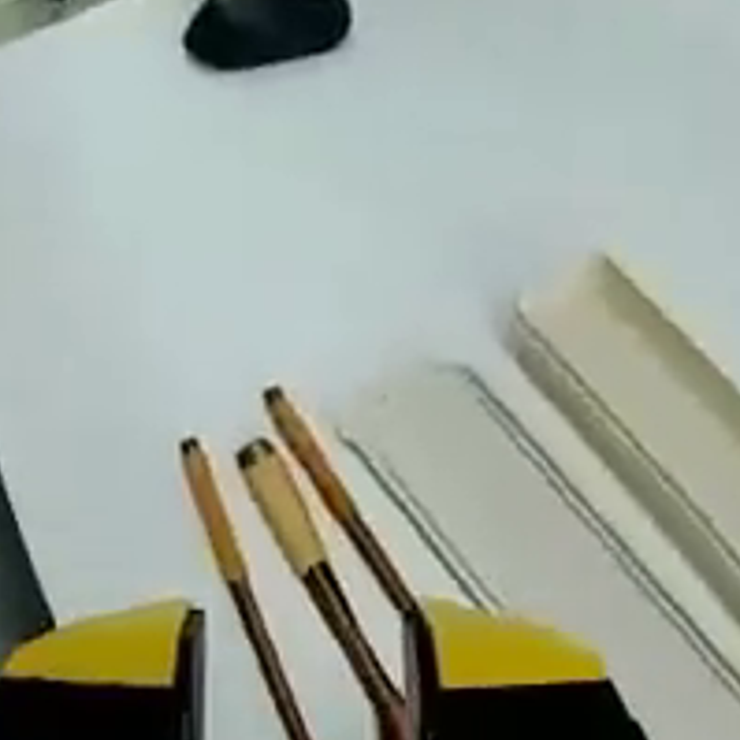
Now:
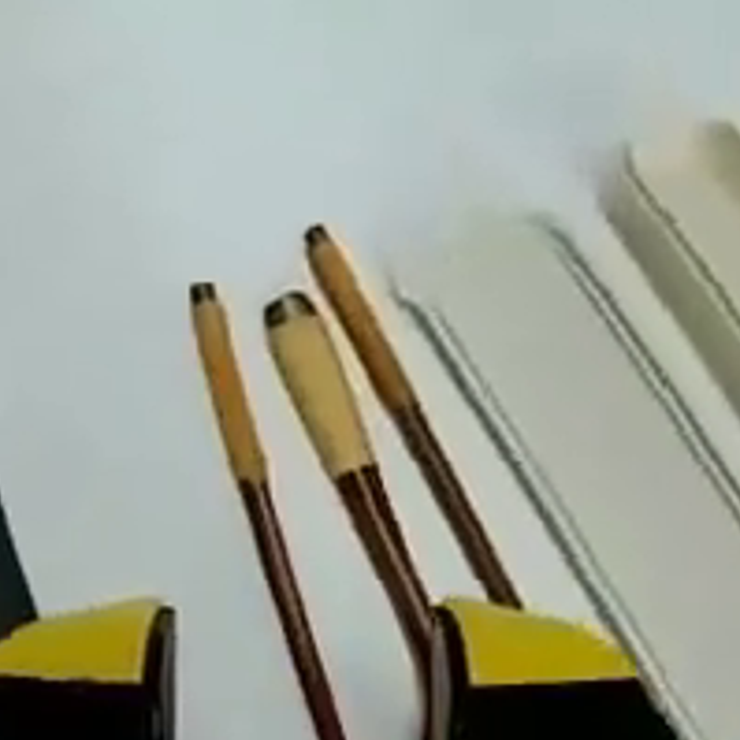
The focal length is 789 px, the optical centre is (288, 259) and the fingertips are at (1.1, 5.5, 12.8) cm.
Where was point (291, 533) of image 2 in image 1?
[270, 618]
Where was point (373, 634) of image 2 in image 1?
[339, 689]
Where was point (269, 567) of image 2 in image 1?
[256, 644]
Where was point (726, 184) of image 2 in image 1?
[613, 308]
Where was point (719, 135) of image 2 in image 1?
[603, 267]
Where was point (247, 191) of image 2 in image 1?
[218, 362]
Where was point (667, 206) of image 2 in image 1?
[552, 340]
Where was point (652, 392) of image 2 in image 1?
[553, 487]
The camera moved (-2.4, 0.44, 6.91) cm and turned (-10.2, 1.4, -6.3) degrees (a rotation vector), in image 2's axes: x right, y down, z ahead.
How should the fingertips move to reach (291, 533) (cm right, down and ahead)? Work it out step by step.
Same point in image 1: (270, 618)
Lens distortion: too large to triangulate
Depth ≈ 19.4 cm
Right of the camera ≈ 0.1 cm
Down from the camera ≈ 7.1 cm
Offset = (right, down, depth) − fingertips = (0.1, 7.1, 19.4) − (1.1, 5.5, 12.8) = (-1.0, 1.6, 6.6) cm
Between the fingers? no
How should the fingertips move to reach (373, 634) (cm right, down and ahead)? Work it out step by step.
Same point in image 1: (339, 689)
Lens distortion: too large to triangulate
Depth ≈ 18.0 cm
Right of the camera ≈ 2.1 cm
Down from the camera ≈ 9.4 cm
Offset = (right, down, depth) − fingertips = (2.1, 9.4, 18.0) − (1.1, 5.5, 12.8) = (1.0, 3.9, 5.2) cm
Between the fingers? no
